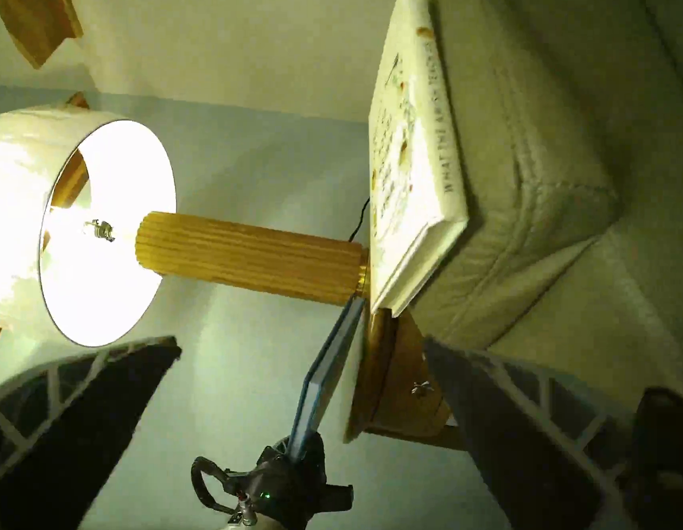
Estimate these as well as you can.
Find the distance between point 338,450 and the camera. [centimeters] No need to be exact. Approximately 90cm.
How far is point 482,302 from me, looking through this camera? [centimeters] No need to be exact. Approximately 21cm.
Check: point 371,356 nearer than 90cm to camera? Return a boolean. True
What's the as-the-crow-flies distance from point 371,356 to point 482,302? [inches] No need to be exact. Approximately 11in.
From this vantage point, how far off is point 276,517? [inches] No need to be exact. Approximately 13in.
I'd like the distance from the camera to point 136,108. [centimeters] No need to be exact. Approximately 141cm.
